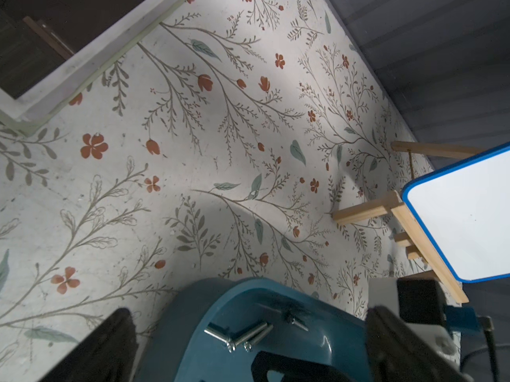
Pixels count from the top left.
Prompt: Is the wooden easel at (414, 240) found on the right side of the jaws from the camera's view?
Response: Yes

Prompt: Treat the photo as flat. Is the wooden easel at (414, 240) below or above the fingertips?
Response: Above

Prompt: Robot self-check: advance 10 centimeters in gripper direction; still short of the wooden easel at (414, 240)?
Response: Yes

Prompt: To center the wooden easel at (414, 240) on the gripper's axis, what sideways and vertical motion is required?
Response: 18.4 centimeters right / 10.8 centimeters down

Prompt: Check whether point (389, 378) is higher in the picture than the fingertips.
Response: No

